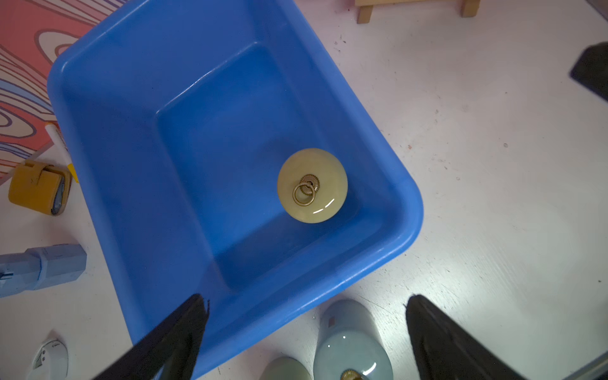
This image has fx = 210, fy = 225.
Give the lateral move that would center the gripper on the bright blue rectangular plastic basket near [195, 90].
Taken left-right from the claw, the bright blue rectangular plastic basket is located 0.195 m left.
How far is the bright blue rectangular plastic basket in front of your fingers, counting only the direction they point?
Measured along the approach axis, the fingertips are short of the bright blue rectangular plastic basket by 0.347 m.
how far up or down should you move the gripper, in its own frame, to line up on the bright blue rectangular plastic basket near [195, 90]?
In the end effector's frame, the vertical correction needed to align with the bright blue rectangular plastic basket near [195, 90] is 0.061 m up.
